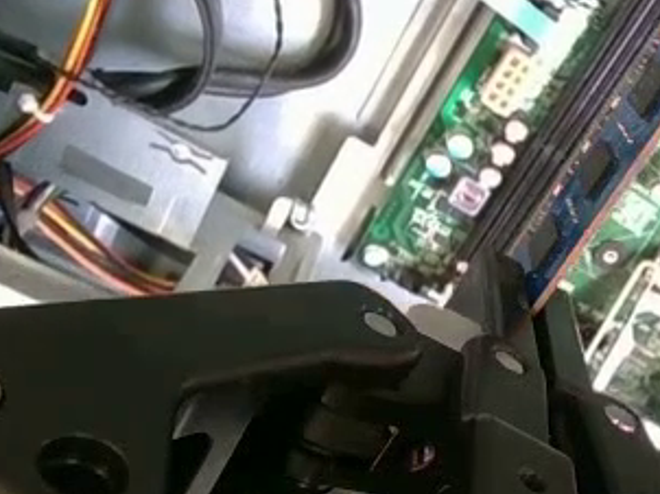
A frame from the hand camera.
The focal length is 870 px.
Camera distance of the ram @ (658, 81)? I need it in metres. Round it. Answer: Looks like 0.27 m.
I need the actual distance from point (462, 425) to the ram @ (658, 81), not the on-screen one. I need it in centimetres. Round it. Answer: roughly 21 cm
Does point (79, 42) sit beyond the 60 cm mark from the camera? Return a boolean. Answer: False
